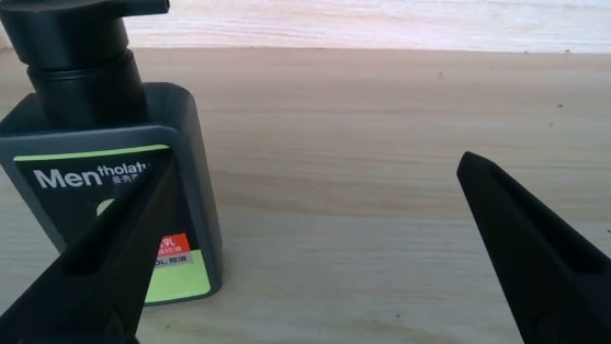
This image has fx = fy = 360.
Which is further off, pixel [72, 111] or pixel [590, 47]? pixel [590, 47]
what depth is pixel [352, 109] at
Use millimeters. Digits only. 333
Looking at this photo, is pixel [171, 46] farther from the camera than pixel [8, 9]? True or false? true
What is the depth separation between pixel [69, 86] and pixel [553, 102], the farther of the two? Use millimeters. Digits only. 231
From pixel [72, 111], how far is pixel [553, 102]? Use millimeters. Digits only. 390
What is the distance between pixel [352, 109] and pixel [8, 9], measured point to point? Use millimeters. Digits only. 263
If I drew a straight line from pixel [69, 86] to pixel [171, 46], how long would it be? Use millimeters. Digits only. 368
